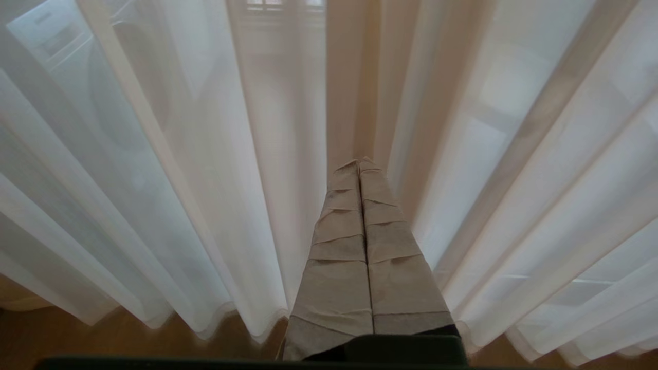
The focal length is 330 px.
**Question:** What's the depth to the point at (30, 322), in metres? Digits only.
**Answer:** 1.122

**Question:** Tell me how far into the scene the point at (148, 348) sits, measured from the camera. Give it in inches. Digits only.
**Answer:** 42.3

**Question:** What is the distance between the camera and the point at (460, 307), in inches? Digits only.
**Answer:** 38.9

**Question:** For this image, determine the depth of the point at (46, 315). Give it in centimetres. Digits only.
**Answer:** 113.2

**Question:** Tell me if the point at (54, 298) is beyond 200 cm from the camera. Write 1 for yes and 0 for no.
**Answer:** 0

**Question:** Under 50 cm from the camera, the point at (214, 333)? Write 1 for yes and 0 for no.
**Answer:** 0

